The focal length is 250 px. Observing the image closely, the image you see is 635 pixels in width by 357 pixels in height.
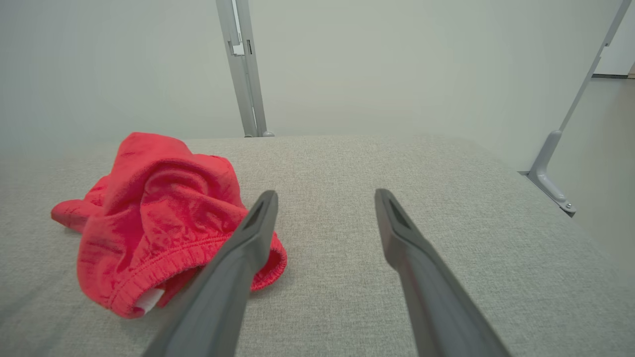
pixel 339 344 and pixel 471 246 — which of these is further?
pixel 471 246

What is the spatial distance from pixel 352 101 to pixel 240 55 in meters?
0.32

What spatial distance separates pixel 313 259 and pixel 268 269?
4.5cm

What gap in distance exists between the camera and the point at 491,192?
31.2 centimetres

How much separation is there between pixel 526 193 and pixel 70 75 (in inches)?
40.48

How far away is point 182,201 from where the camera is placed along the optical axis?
17.9 cm

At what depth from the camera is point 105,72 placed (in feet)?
2.02

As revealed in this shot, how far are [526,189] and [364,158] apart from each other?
0.22 m

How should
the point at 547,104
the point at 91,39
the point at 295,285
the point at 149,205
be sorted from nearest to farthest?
1. the point at 149,205
2. the point at 295,285
3. the point at 91,39
4. the point at 547,104

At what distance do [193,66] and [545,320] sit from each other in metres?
0.78

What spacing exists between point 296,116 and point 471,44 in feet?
1.64

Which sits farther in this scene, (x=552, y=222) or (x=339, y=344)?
(x=552, y=222)

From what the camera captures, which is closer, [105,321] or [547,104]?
[105,321]

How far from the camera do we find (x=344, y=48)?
24.19 inches

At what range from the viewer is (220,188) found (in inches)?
7.88

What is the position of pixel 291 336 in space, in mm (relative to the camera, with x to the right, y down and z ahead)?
(-18, 118, 180)

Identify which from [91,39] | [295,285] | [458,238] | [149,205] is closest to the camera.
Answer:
[149,205]

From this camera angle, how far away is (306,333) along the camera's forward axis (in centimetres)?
18.1

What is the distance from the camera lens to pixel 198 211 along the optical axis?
0.596 ft

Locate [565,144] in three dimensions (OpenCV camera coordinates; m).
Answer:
(0.874, -0.122, 0.805)

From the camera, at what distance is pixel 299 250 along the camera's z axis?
23.6cm

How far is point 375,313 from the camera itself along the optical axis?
19.2 centimetres

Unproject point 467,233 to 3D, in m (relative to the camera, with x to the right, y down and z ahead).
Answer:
(0.162, 0.058, 0.256)
